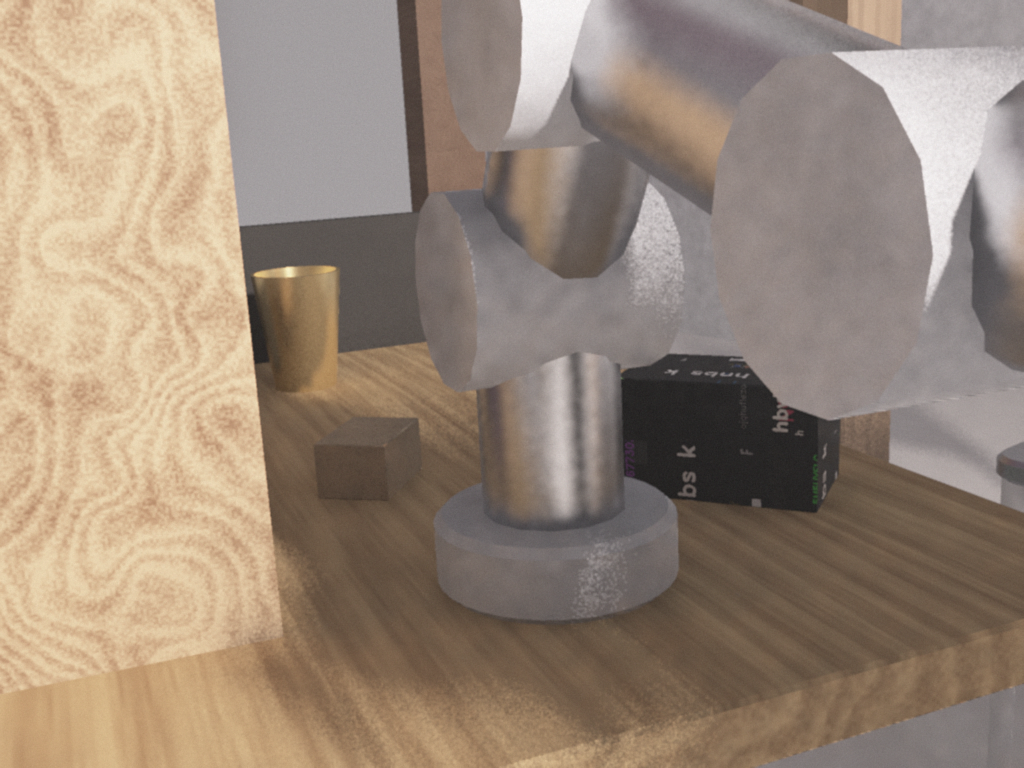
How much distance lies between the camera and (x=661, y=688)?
41.9cm

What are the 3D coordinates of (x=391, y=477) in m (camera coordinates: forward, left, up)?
(0.649, 0.070, -0.055)

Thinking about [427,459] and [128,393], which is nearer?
[128,393]

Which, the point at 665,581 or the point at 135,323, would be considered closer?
the point at 135,323

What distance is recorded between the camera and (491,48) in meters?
0.389

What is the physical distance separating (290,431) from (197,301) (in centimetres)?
37.6

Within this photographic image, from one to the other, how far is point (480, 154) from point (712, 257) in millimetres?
2467

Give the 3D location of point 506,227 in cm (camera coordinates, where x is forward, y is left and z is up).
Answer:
(44.7, 0.2, 6.3)

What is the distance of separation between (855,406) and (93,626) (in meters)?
0.329

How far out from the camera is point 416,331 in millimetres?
1105

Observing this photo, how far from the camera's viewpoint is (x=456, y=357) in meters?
0.475

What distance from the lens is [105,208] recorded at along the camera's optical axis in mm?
420

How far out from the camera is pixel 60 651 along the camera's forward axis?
1.467 feet

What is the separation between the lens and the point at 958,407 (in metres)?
3.246

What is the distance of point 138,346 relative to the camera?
43.4 centimetres

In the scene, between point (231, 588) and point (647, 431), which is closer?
point (231, 588)

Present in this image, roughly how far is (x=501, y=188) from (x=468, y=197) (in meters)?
0.025
